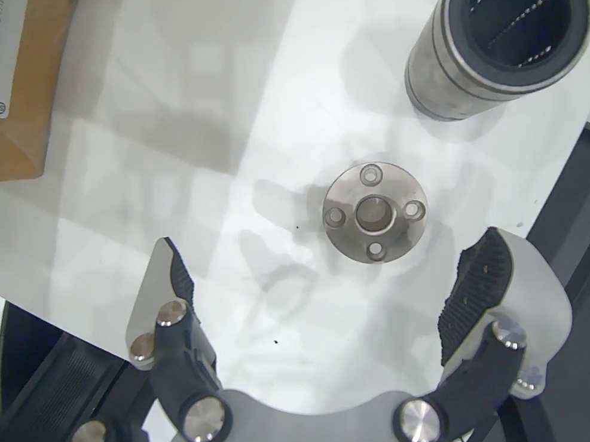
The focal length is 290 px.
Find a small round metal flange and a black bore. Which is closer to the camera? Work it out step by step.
Small round metal flange: pixel (374, 211), depth ≈ 15.6 cm
Black bore: pixel (497, 30), depth ≈ 12.0 cm
Depths: 12.0 < 15.6
Closer to the camera: black bore
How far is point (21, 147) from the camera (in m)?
0.169
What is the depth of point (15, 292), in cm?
22.0
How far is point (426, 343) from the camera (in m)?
0.190
